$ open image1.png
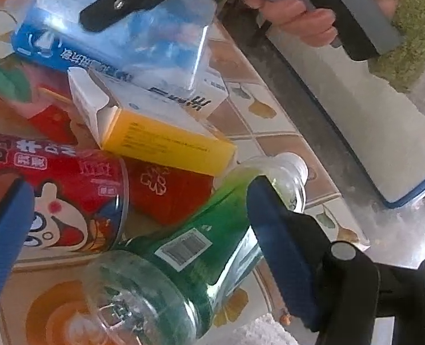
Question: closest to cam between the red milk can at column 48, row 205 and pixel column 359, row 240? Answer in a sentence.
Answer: Comparing how far the red milk can at column 48, row 205 and pixel column 359, row 240 are from the camera, the nearer is the red milk can at column 48, row 205.

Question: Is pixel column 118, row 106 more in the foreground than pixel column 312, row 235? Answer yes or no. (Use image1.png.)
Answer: No.

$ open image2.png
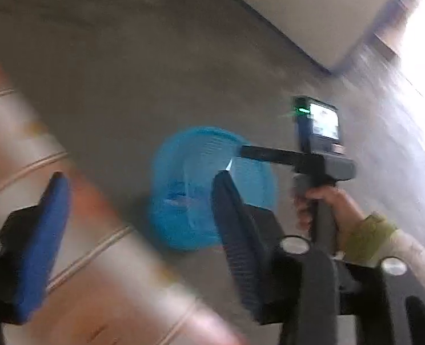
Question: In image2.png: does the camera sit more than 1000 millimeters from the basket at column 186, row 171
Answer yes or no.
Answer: No.

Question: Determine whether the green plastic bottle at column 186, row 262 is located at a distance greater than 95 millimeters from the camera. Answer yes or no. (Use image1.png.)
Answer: Yes.

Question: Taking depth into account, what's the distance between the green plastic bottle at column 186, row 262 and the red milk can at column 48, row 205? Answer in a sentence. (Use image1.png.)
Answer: The Euclidean distance from the green plastic bottle at column 186, row 262 to the red milk can at column 48, row 205 measures 75 millimeters.

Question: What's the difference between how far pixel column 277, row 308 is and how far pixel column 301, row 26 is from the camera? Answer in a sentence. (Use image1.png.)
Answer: The extra depth of pixel column 277, row 308 over pixel column 301, row 26 is 60 millimeters.

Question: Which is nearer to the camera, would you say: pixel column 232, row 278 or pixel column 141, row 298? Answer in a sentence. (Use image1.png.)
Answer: In the depth comparison of pixel column 232, row 278 and pixel column 141, row 298, the closer one is pixel column 141, row 298.

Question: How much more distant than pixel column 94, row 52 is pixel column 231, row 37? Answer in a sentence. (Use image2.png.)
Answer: How much farther pixel column 231, row 37 is than pixel column 94, row 52 from the camera: 274 millimeters.

